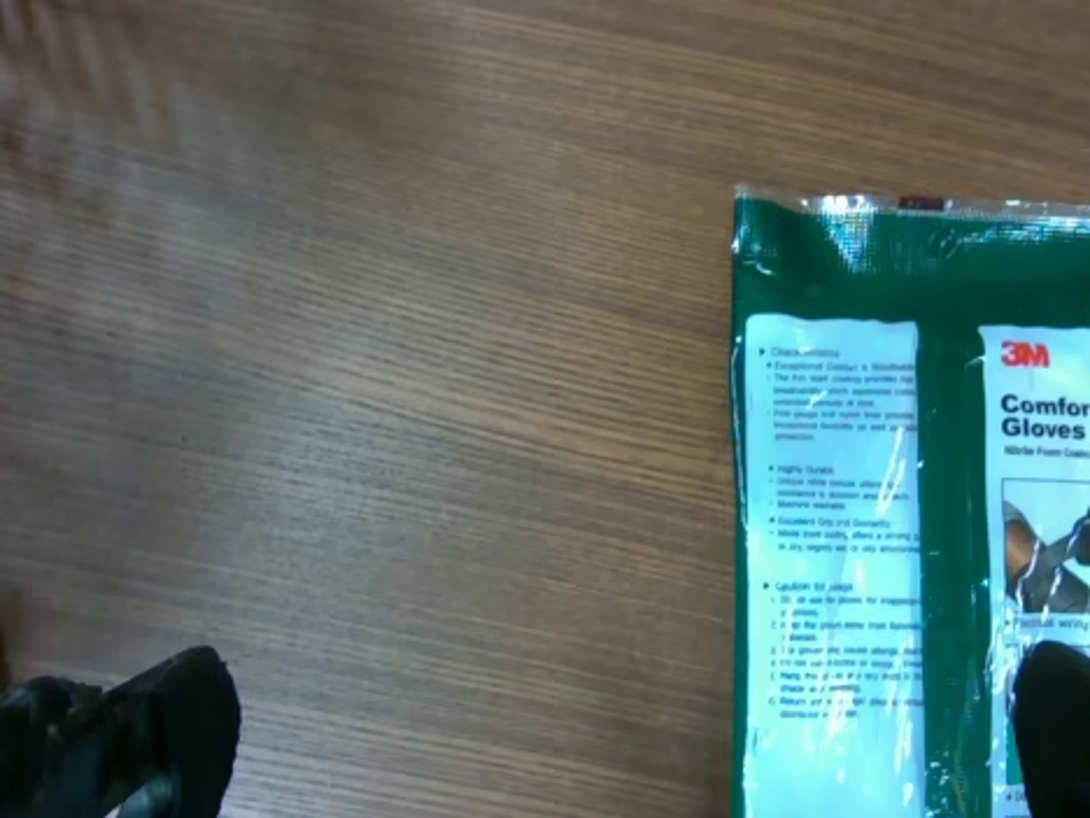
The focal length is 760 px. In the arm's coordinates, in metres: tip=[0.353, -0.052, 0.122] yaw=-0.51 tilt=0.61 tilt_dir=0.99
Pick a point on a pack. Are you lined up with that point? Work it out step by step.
Pack: pixel (951, 534)
Where the gripper would land if lowered straight down: (603, 598)
Offset right in the image ≈ 0.101 m
Offset up in the image ≈ 0.020 m
Image right, in the arm's axes = (cos(yaw), sin(yaw)) = (cos(-0.51), sin(-0.51)) = (0.873, -0.488)
Image up, in the arm's axes = (-sin(yaw), cos(yaw)) = (0.488, 0.873)
Move = offset right × image right + offset up × image up = 0.101 × (0.873, -0.488) + 0.020 × (0.488, 0.873) = (0.098, -0.032) m
Target = tip + move = (0.353, -0.052) + (0.098, -0.032) = (0.451, -0.084) m
Length of the move = √(0.098² + (-0.032)²) = 0.103 m
Lined up (within 0.02 m)? 0.103 ≥ 0.02, so no
